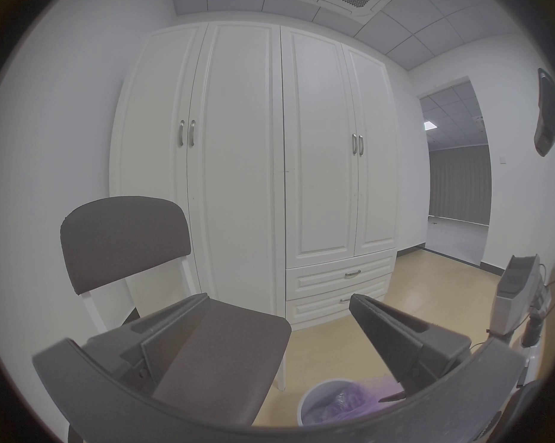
camera range to the spot at column 275, row 104 (cm): 58
camera depth of the spot at column 154, row 181 (cm): 51
the spot at column 208, row 144 camera range (cm): 55
measured depth of the spot at column 309, row 303 (cm): 78
the spot at column 329, row 179 depth (cm): 69
real distance the spot at column 309, row 303 to the spot at column 154, row 181 (cm): 95
